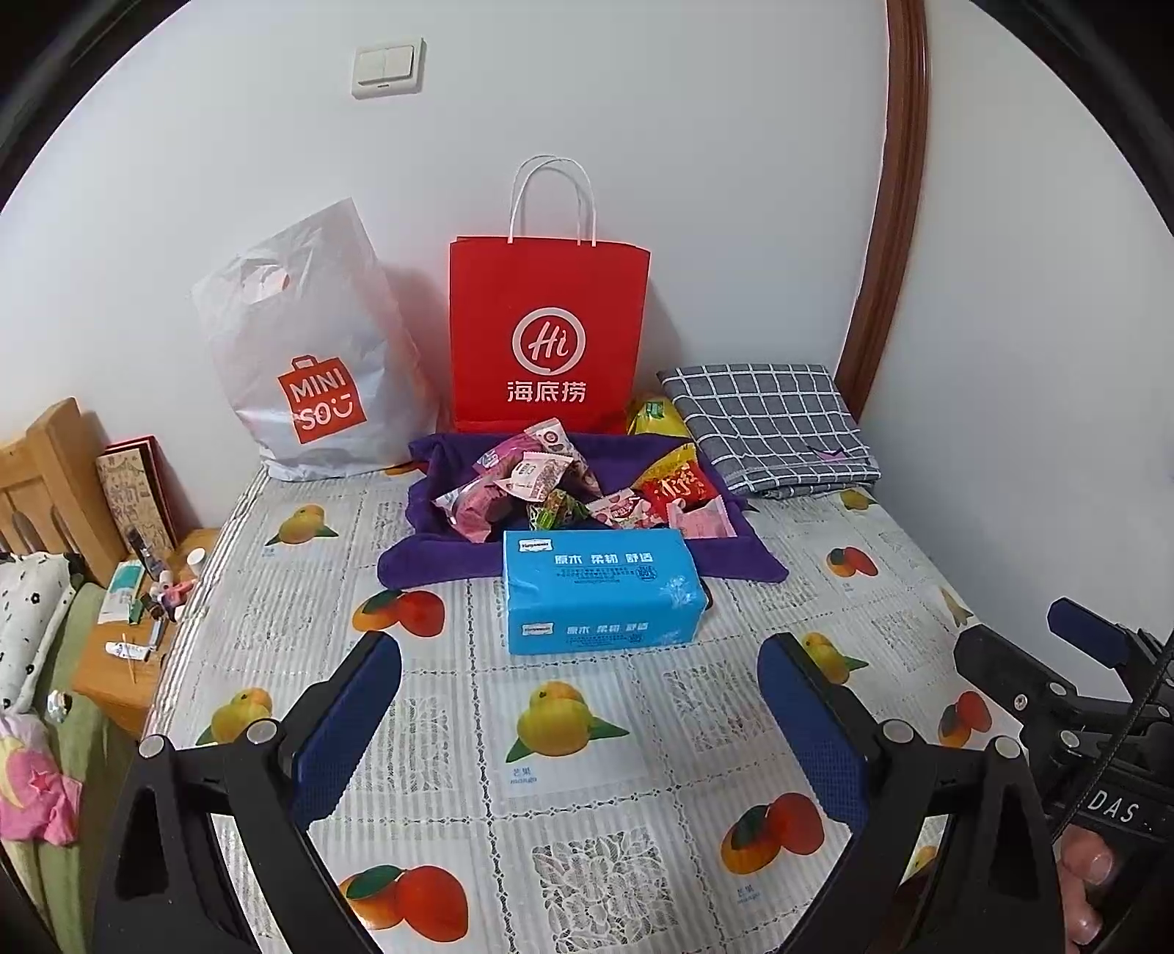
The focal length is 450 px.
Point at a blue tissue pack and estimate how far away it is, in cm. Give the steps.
Position in the image: (580, 591)
Opposite edges: (505, 592), (702, 588)
Apparent size = √((702 − 505)² + (592 − 588)²) = 197 px
Physical size ≈ 15.1 cm
Depth = focal length × physical size ÷ apparent size = 450 × 15.1 ÷ 197 = 34.5 cm
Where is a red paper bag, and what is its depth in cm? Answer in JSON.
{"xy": [544, 316], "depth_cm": 47.7}
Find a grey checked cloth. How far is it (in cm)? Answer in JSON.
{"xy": [776, 428], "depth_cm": 62.9}
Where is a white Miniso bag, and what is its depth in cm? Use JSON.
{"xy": [315, 359], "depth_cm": 40.5}
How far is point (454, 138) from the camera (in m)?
0.40
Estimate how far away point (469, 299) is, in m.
0.45
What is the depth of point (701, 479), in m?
0.48
